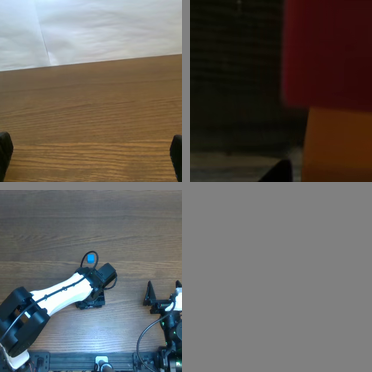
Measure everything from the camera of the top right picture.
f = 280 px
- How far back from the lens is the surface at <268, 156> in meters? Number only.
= 0.109
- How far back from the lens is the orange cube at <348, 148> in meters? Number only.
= 0.076
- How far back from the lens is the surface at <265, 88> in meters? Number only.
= 0.093
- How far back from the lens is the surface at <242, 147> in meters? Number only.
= 0.108
